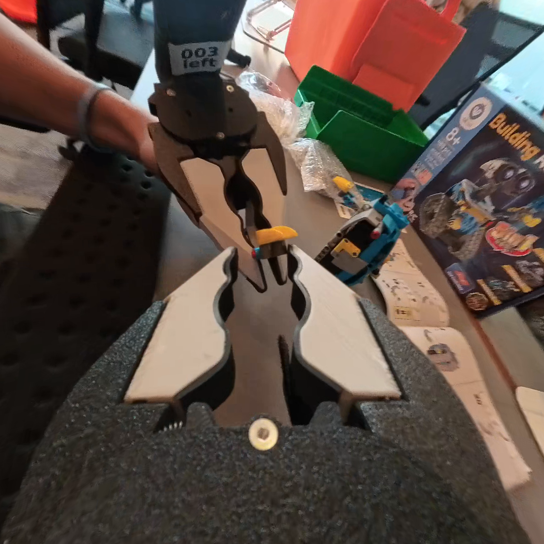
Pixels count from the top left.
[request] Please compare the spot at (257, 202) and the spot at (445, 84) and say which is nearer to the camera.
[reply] The spot at (257, 202)
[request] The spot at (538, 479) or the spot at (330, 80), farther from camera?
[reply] The spot at (330, 80)
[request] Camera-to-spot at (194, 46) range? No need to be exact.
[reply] 16 cm
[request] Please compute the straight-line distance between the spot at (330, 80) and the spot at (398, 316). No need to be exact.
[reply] 56 cm
